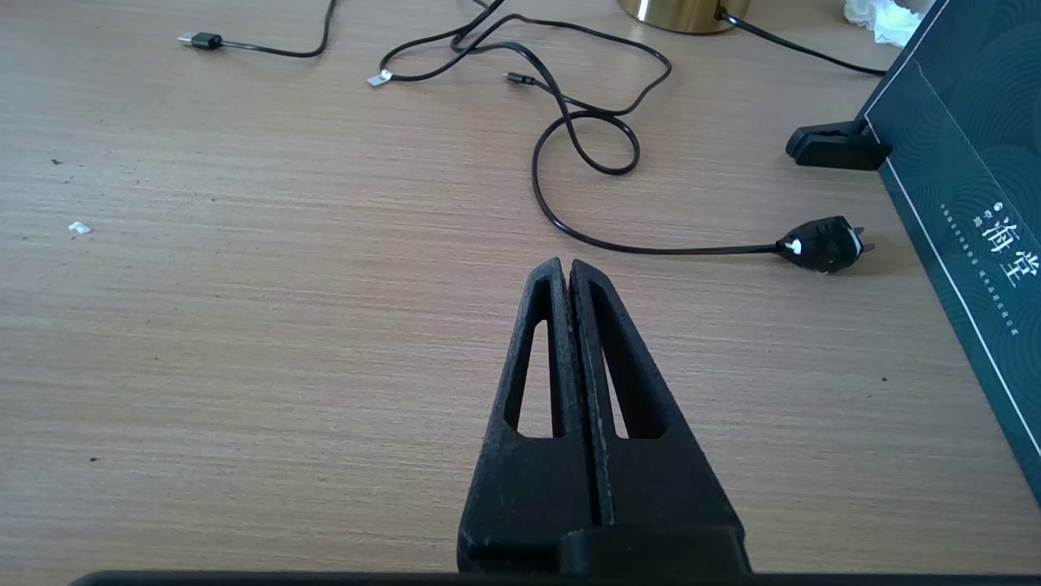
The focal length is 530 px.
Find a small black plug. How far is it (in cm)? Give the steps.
Position in the image: (822, 247)
Opposite edges: (810, 221), (835, 271)
Span in the image = sqrt((835 - 810)^2 + (271 - 221)^2) = 56 px
True span ≈ 3.1 cm
Depth = focal length * true span / span in the image = 530 * 3.1 / 56 = 29.3 cm
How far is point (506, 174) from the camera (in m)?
0.333
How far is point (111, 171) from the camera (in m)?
0.321
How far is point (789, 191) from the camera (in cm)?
33.8
